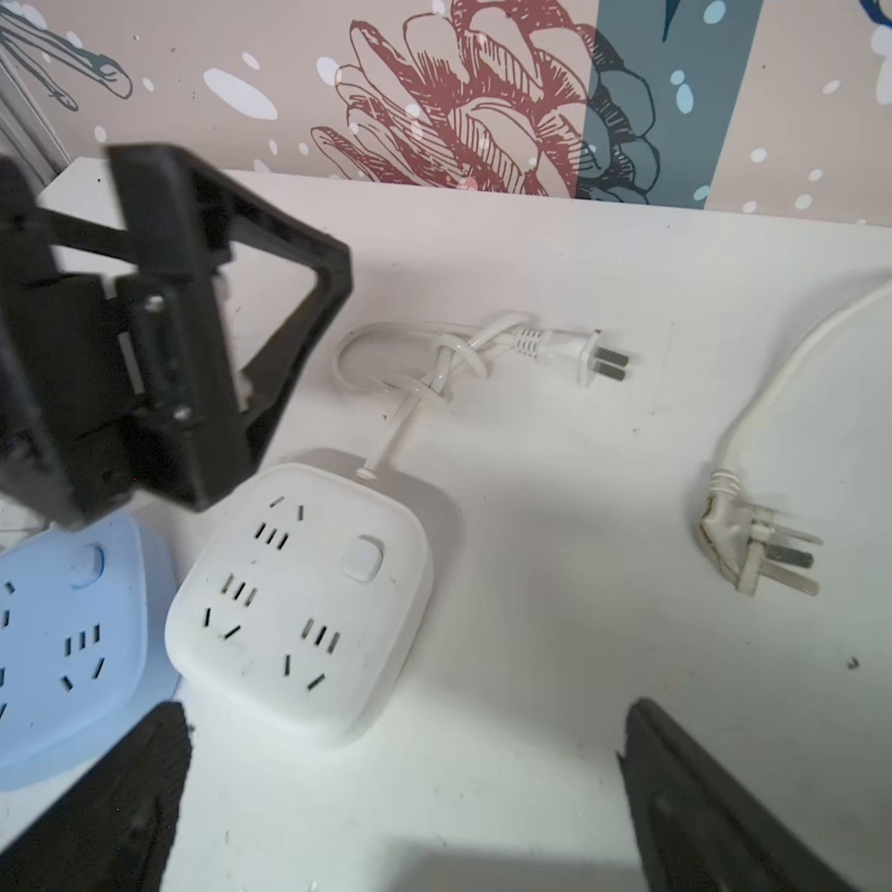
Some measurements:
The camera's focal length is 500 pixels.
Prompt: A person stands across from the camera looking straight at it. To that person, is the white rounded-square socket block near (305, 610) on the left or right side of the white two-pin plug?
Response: right

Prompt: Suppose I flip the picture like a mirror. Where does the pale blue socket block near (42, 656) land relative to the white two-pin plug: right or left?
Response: right

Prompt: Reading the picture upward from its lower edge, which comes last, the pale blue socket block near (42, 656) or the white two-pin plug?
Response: the white two-pin plug

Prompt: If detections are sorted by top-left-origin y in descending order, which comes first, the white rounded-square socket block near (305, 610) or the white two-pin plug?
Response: the white rounded-square socket block

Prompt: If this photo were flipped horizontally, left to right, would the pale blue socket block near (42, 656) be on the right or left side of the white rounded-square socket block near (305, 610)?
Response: right

